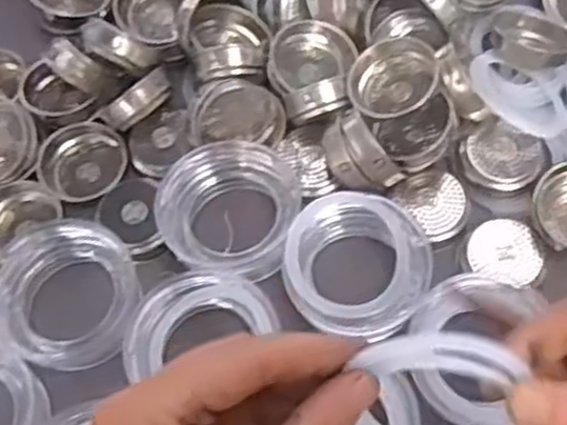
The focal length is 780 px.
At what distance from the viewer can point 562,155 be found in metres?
0.40

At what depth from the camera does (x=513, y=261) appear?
37.2 cm

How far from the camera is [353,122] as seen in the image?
1.234 feet

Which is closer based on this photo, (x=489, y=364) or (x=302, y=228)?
(x=489, y=364)

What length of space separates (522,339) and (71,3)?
0.35m

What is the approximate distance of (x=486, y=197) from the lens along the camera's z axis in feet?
1.30

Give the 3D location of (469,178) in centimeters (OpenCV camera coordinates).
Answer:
(9.5, -1.8, 39.6)

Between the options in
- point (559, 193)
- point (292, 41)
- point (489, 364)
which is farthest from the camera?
point (292, 41)

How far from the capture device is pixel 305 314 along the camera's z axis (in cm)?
35.6

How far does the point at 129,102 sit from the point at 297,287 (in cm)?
13.5

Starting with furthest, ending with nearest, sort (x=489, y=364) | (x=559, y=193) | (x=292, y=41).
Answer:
(x=292, y=41) → (x=559, y=193) → (x=489, y=364)

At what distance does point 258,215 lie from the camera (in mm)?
415

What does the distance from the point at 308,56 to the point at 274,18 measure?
0.102ft

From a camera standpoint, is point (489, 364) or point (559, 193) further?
point (559, 193)

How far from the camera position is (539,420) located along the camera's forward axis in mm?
228

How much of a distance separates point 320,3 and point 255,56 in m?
0.04

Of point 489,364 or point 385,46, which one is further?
point 385,46

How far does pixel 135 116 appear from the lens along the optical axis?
417 millimetres

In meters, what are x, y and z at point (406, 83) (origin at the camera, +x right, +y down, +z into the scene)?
(0.061, -0.064, 0.387)

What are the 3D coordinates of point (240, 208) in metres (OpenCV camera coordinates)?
(-0.022, -0.002, 0.415)

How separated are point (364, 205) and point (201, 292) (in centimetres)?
8.8

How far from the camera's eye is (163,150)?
0.42 metres

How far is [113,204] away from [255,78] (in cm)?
9.8
